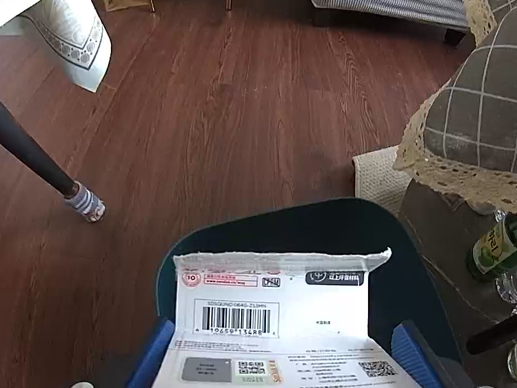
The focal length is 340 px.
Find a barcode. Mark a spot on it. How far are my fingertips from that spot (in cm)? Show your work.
Where the fingertips would meet: at (282, 322), depth ≈ 13.1 cm
Barcode: at (241, 320), depth ≈ 11.4 cm
Forward = object depth - fingertip depth = 11.4 - 13.1 = -1.7 cm
Right of the fingertips ≈ -1.4 cm
Down from the fingertips ≈ -0.5 cm
Total distance = √(forward² + right² + down²) = √((-1.7)² + (-1.4)² + (-0.5)²) = 2.3 cm
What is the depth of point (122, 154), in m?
0.662
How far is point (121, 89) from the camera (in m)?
0.768
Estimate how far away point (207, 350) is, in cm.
10.1
